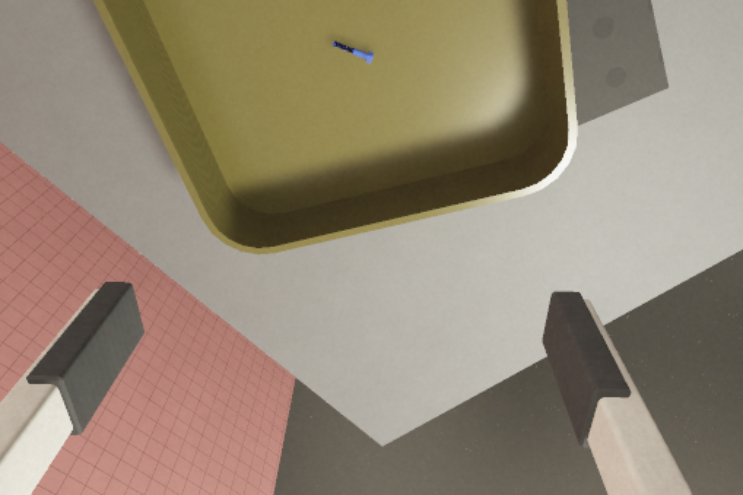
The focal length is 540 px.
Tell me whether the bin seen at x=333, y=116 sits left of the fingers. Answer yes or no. Yes.
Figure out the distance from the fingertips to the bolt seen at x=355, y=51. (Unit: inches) 13.5 inches.
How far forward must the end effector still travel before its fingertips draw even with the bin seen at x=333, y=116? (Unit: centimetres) 34.8 centimetres.
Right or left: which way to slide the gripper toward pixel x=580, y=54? Right.
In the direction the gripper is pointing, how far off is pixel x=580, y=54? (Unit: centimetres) 35.4 centimetres.
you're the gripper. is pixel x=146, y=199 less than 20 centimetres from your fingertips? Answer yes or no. No.
